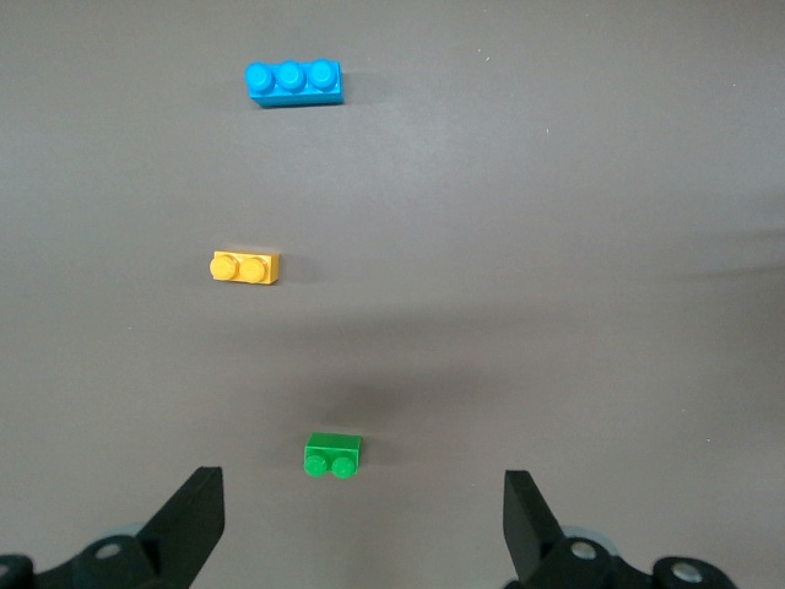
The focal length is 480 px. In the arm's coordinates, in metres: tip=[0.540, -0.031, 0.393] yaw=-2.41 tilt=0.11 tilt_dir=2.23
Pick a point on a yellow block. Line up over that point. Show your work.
Yellow block: at (233, 266)
Where the gripper would land: (390, 286)
Error right in the image ≈ -0.166 m
Error up in the image ≈ 0.032 m
Image right, in the arm's axes = (cos(yaw), sin(yaw)) = (cos(-2.41), sin(-2.41)) = (-0.744, -0.668)
Image up, in the arm's axes = (-sin(yaw), cos(yaw)) = (0.668, -0.744)
Move = error right × image right + error up × image up = -0.166 × (-0.744, -0.668) + 0.032 × (0.668, -0.744) = (0.145, 0.087) m
Target = tip + move = (0.540, -0.031) + (0.145, 0.087) = (0.685, 0.056) m
Length of the move = √(0.145² + 0.087²) = 0.169 m
Lined up before moving (within 0.02 m)? 0.169 ≥ 0.02, so no
